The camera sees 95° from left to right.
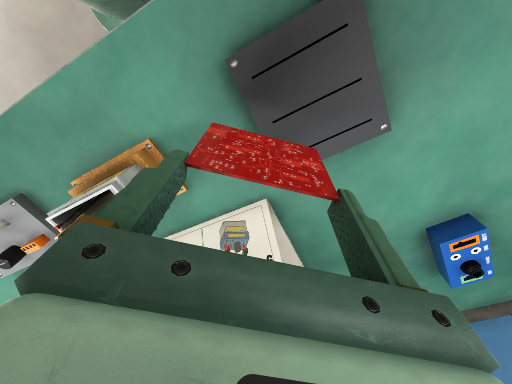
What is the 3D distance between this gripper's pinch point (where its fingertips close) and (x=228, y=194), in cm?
19.1

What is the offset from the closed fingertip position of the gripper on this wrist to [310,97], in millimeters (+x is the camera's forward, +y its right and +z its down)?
(94, 53, -94)

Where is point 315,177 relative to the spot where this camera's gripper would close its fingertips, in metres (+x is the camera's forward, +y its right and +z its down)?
(0.011, 0.037, -0.005)

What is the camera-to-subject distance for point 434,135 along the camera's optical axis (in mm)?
285

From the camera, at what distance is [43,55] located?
3.312 feet

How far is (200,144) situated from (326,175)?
0.304ft

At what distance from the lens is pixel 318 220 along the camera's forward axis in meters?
0.36

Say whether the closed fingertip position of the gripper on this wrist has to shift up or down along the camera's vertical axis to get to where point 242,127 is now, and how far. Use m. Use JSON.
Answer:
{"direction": "up", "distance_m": 0.074}

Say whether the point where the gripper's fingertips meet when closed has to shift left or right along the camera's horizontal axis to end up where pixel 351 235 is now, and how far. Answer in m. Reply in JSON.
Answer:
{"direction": "right", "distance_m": 0.046}

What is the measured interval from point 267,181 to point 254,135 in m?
0.08

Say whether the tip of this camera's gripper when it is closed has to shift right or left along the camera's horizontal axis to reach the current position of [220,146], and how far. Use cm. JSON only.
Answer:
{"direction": "left", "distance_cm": 2.9}

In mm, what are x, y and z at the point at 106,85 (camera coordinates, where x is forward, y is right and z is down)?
(268, -171, -122)

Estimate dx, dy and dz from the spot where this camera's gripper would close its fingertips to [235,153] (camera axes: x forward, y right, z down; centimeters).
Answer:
(1.2, -1.8, -2.2)

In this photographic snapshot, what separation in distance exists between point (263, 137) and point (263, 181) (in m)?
0.08

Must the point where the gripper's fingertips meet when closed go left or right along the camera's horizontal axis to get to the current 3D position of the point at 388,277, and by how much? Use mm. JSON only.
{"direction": "right", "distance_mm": 48}

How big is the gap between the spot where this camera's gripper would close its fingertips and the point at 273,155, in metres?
0.04

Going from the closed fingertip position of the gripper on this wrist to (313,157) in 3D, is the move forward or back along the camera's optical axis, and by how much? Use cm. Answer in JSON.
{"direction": "forward", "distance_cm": 4.3}

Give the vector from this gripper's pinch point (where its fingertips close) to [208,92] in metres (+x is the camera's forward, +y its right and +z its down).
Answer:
(0.116, -0.058, -0.108)

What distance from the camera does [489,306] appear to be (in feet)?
1.52

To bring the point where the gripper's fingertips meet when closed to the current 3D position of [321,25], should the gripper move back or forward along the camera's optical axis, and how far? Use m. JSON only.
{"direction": "forward", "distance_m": 0.062}
